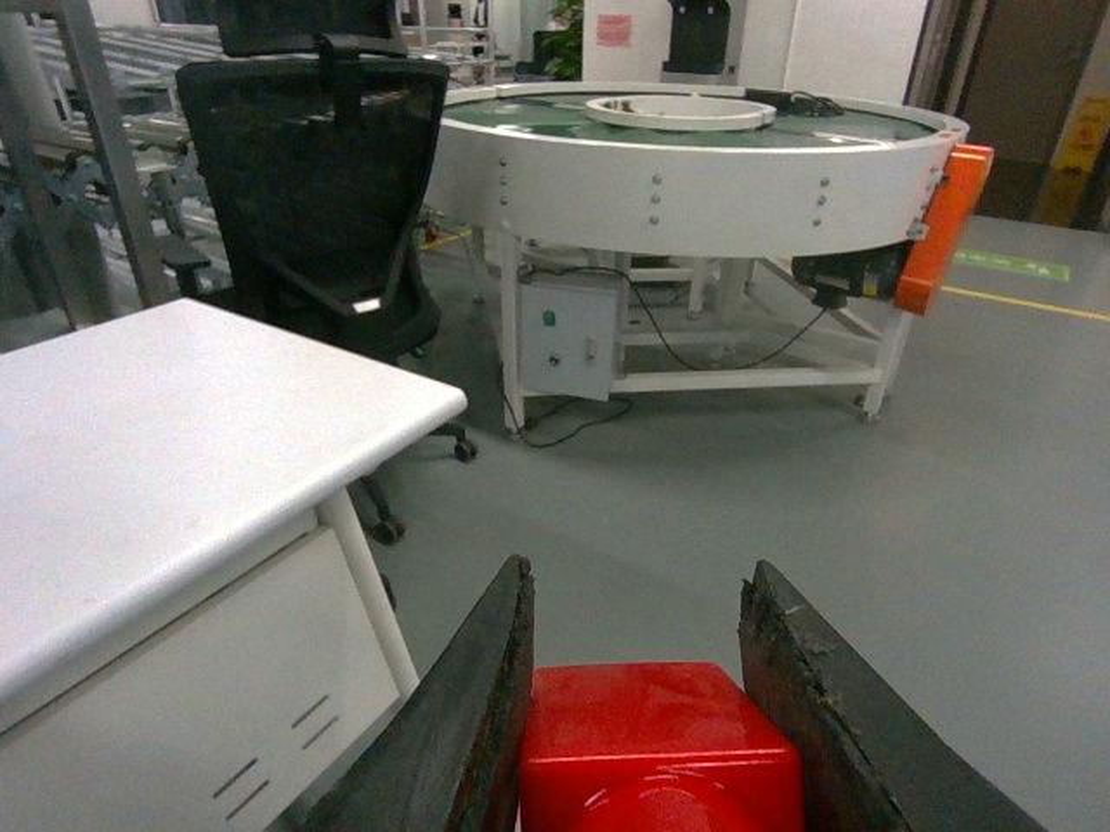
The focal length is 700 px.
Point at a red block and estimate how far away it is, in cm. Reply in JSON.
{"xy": [659, 747], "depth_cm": 7.7}
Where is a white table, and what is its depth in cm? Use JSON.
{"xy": [158, 451], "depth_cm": 61.7}
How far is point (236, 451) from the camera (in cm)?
62.0
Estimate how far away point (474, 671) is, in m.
0.07
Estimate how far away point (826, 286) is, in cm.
187.1
